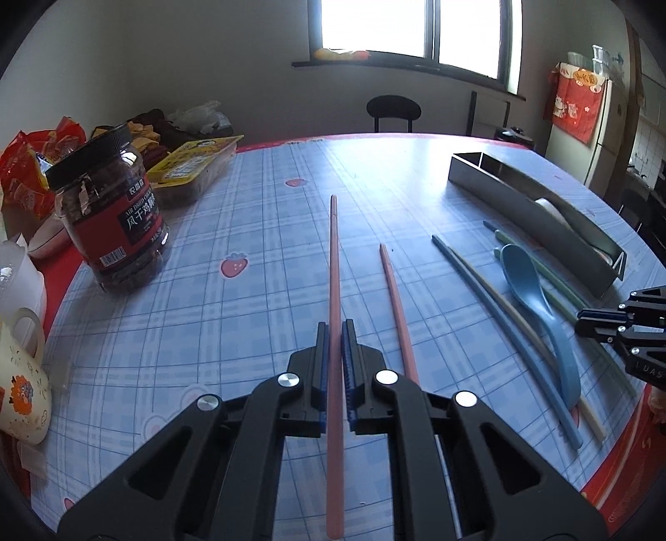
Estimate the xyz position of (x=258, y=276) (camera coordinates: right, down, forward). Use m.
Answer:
(-0.059, 0.008, 0.198)

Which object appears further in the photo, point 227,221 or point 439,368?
point 227,221

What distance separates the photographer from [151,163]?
53.1cm

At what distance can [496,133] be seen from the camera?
1105mm

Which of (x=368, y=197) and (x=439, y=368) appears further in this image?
(x=368, y=197)

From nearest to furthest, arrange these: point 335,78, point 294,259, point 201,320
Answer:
point 201,320 < point 294,259 < point 335,78

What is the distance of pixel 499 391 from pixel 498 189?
240 millimetres

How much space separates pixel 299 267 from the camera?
0.205m

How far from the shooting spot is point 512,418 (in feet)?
0.348

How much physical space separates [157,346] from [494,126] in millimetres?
1917

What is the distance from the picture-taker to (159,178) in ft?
0.847

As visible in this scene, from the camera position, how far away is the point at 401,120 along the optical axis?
1104 millimetres

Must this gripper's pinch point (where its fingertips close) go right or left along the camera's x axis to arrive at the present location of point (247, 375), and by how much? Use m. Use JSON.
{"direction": "left", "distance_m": 0.051}

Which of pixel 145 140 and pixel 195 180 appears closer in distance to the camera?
pixel 195 180

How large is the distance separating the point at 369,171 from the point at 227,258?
0.233 metres

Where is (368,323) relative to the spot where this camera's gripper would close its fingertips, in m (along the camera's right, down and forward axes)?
(0.023, 0.003, 0.034)

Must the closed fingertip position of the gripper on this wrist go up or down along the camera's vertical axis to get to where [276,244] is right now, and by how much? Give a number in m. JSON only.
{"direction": "up", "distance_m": 0.055}

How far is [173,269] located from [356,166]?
283mm

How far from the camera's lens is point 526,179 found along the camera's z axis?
277 mm

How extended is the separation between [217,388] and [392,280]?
14.2 cm

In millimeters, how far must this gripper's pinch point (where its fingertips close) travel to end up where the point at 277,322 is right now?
52

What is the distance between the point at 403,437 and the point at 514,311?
0.161 m

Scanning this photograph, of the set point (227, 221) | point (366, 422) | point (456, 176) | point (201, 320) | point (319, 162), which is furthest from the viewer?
point (319, 162)

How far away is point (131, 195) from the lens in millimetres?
156

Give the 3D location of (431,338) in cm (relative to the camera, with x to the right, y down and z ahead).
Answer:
(6.4, 4.6, 15.5)

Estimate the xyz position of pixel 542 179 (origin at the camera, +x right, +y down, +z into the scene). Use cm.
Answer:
(45.2, -18.9, 38.9)

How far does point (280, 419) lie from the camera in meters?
0.064
